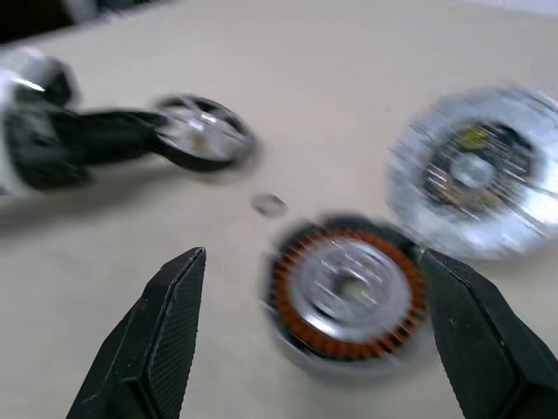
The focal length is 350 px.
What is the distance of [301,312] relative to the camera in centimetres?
16.8

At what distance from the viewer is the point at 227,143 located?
27.7 cm

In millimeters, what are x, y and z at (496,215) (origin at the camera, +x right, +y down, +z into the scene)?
(109, 3, 166)

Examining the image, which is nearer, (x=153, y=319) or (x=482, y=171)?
(x=153, y=319)

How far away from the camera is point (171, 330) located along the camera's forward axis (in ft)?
0.237

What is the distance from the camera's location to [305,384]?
0.538 ft

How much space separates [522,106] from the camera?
16.4cm

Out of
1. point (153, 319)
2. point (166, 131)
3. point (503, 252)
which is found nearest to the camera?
point (153, 319)

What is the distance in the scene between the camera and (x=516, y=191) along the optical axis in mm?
164

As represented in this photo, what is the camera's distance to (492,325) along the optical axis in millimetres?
69

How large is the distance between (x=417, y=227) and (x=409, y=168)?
35 mm

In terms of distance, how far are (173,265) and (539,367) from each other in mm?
81

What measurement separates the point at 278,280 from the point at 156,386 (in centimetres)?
12.1

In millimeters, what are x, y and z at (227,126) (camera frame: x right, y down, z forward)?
(-40, -69, 285)

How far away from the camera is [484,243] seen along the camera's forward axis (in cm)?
16.4

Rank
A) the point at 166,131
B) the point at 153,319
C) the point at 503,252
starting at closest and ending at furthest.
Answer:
the point at 153,319
the point at 503,252
the point at 166,131

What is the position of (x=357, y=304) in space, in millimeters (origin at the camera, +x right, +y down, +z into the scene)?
(40, 47, 168)

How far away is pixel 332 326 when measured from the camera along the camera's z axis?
0.162 m

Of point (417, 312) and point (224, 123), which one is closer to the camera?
point (417, 312)

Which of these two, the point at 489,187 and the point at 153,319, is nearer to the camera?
the point at 153,319

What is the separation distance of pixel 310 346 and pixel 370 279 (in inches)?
1.76

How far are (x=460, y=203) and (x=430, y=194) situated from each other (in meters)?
0.016
